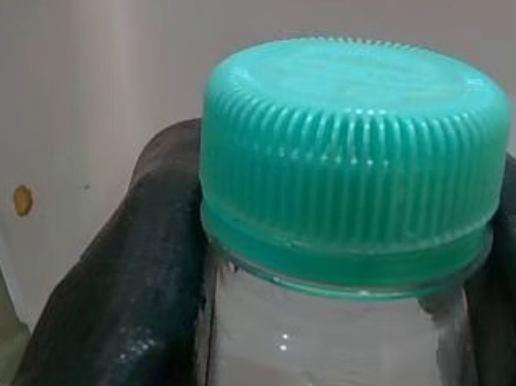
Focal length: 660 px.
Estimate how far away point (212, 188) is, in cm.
6.7
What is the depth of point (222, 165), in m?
0.064
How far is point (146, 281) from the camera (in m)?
0.060
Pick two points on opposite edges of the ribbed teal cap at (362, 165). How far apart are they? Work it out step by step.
Real size ≈ 3.0 cm
Opposite edges: (201, 153), (501, 177)
Size in the image = sqrt((501 - 201)^2 + (177 - 153)^2) = 301 px
